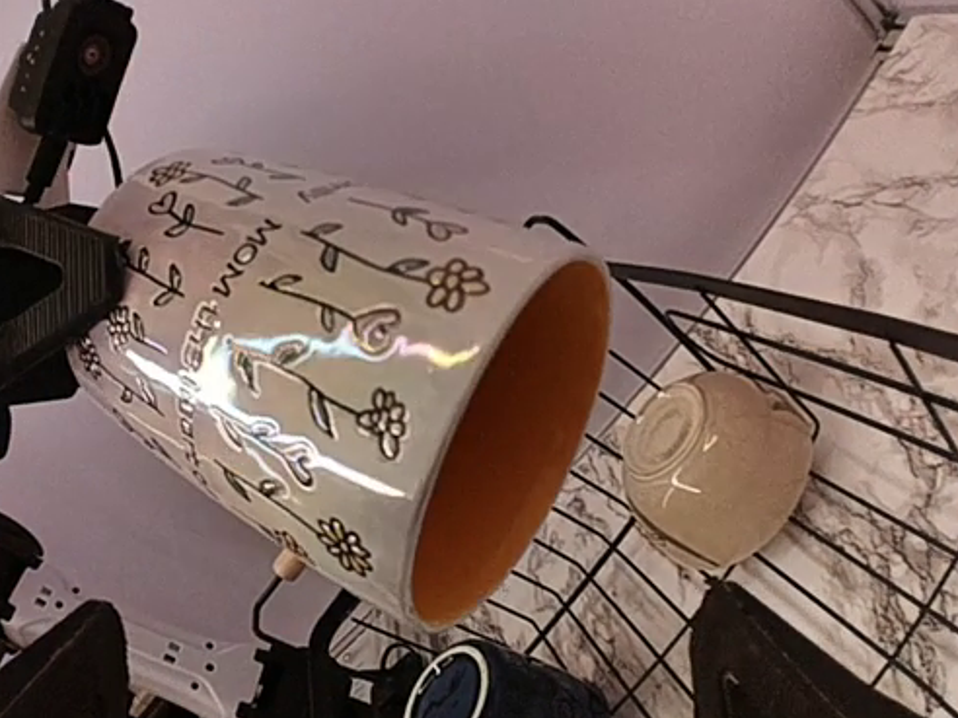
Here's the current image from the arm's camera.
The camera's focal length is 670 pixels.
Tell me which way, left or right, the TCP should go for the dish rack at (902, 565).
Right
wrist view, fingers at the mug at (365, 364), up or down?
Up
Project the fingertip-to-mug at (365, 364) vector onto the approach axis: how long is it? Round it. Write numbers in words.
Three centimetres
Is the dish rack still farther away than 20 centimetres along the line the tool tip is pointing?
Nope
